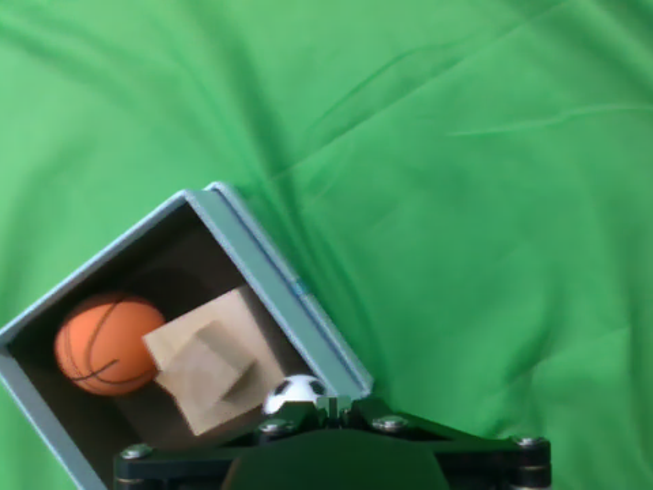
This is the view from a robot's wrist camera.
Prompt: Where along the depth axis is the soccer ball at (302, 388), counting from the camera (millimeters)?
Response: 296

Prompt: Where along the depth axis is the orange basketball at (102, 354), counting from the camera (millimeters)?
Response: 333

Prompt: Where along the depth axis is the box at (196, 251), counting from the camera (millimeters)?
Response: 385

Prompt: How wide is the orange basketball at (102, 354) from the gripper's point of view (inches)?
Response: 1.9

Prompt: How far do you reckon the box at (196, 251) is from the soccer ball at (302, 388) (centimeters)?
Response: 13.2

